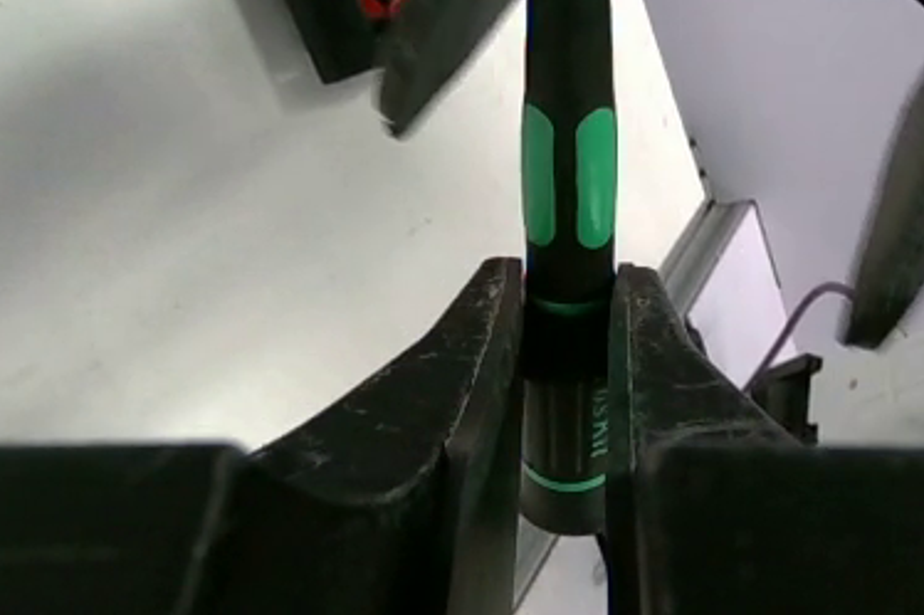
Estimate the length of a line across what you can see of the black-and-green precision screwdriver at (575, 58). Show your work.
Actual size ≈ 1.1 cm
Endpoints: (527, 58), (611, 58)
Size in the image = 611 − 527 = 84 px
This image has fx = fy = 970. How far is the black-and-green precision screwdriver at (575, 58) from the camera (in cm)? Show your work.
Depth = focal length × actual size / size in the image = 970 × 1.1 / 84 = 12.7 cm
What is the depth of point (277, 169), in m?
0.410
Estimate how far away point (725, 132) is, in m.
0.871
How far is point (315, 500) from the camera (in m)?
0.042
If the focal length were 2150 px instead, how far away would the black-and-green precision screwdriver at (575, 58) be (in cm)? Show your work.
Depth = focal length × actual size / size in the image = 2150 × 1.1 / 84 = 28.2 cm
